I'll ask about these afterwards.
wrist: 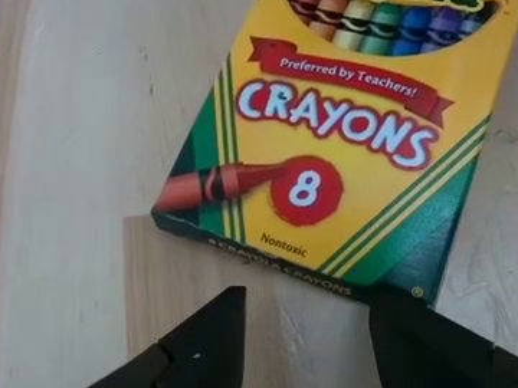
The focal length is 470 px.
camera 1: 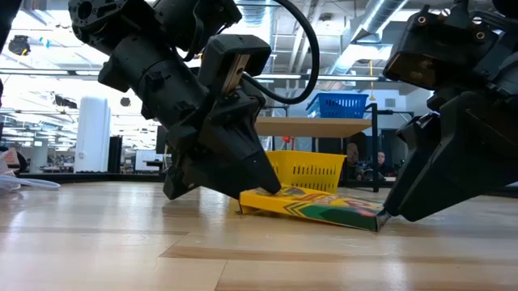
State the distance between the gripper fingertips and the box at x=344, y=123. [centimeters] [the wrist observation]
approx. 4.6 cm
